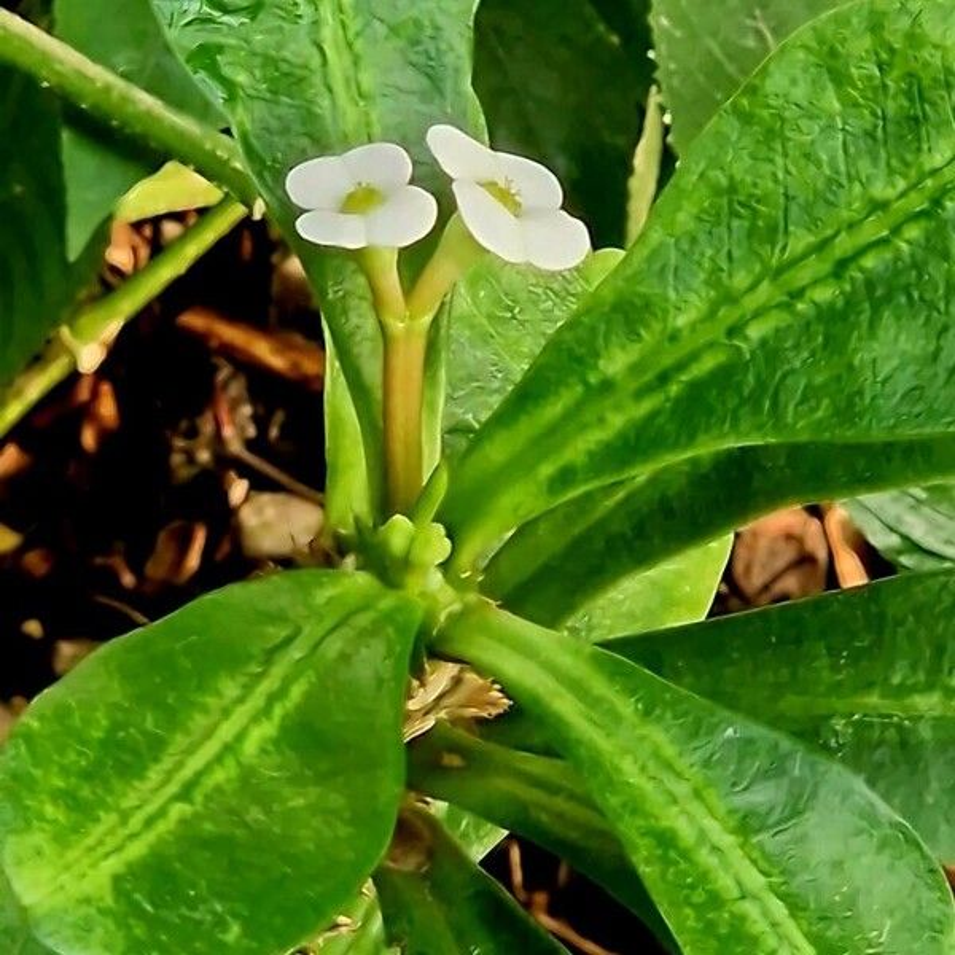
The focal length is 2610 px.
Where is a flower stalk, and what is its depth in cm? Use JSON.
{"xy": [405, 409], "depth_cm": 25.3}
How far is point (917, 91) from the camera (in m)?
0.233
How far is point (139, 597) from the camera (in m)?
0.377
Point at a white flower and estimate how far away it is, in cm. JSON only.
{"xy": [510, 202], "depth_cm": 24.6}
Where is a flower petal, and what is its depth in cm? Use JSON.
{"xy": [489, 222], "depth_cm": 23.6}
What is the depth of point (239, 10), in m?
0.245
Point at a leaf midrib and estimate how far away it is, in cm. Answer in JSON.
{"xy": [183, 769], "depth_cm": 21.7}
